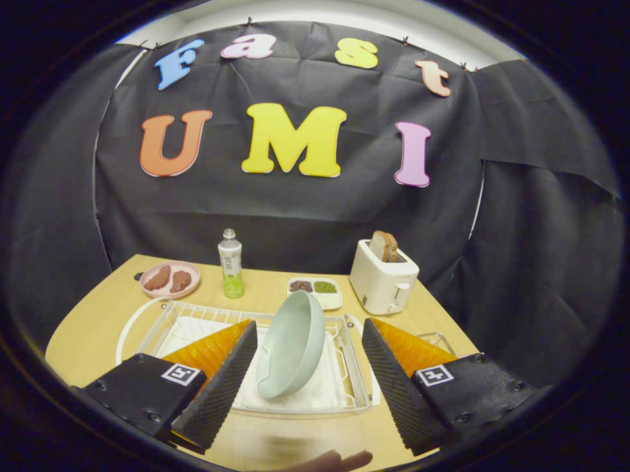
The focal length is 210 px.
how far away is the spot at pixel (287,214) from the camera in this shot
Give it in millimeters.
roughly 755 millimeters

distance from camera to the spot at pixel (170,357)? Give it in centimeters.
roughly 6.8 centimeters

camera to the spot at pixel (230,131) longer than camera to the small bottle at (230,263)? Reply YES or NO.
YES

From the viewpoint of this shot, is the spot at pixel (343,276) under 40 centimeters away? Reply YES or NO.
NO

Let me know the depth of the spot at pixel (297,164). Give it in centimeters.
roughly 69.9 centimeters

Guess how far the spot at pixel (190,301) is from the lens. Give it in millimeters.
roughly 471 millimeters

